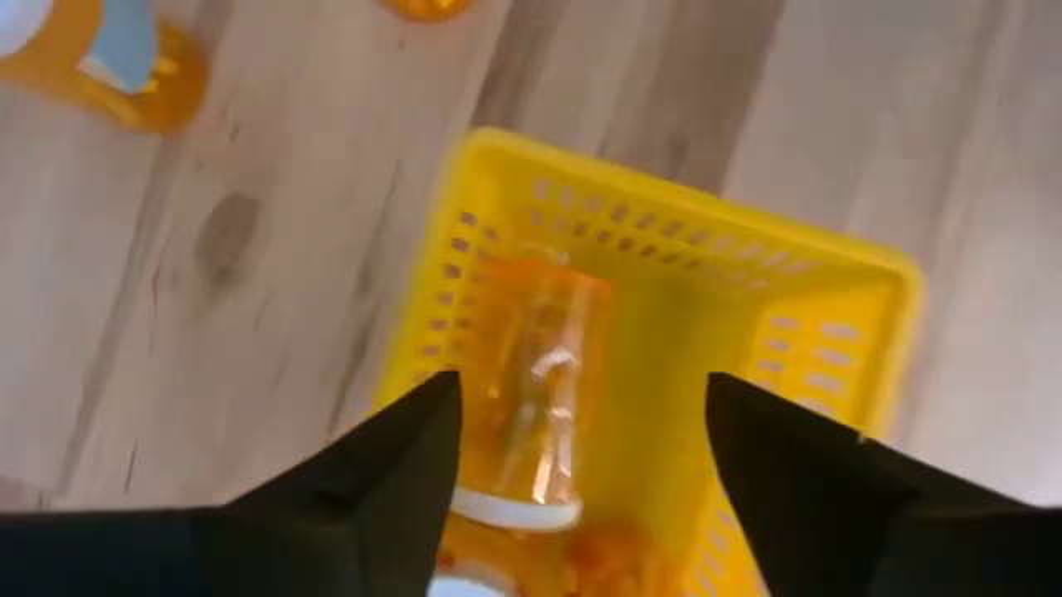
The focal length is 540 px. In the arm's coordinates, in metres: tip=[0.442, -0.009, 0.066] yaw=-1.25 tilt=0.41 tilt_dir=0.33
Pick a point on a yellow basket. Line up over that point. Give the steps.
Yellow basket: pixel (765, 299)
Where the gripper would land: (581, 375)
Gap right in the picture: about 0.060 m
Gap up in the picture: about 0.022 m
Picture right, in the arm's axes = (cos(yaw), sin(yaw)) = (cos(-1.25), sin(-1.25)) = (0.315, -0.949)
Picture up, in the arm's axes = (-sin(yaw), cos(yaw)) = (0.949, 0.315)
Move = gap right * picture right + gap up * picture up = 0.060 * (0.315, -0.949) + 0.022 * (0.949, 0.315) = (0.040, -0.050) m
New position = tip + move = (0.442, -0.009) + (0.040, -0.050) = (0.482, -0.059) m
Distance to move = sqrt(0.040^2 + (-0.050)^2) = 0.064 m
Lined up before the move (within 0.02 m)? 0.064 >= 0.02, so no
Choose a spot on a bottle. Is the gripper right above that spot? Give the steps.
Bottle: pixel (90, 52)
Where the gripper would land: (581, 375)
Gap right in the picture: about -0.125 m
Gap up in the picture: about 0.083 m
Picture right, in the arm's axes = (cos(yaw), sin(yaw)) = (cos(-1.25), sin(-1.25)) = (0.315, -0.949)
Picture up, in the arm's axes = (-sin(yaw), cos(yaw)) = (0.949, 0.315)
Move = gap right * picture right + gap up * picture up = -0.125 * (0.315, -0.949) + 0.083 * (0.949, 0.315) = (0.039, 0.145) m
New position = tip + move = (0.442, -0.009) + (0.039, 0.145) = (0.481, 0.136) m
Distance to move = sqrt(0.039^2 + 0.145^2) = 0.150 m
Lined up (within 0.02 m)? 0.150 >= 0.02, so no
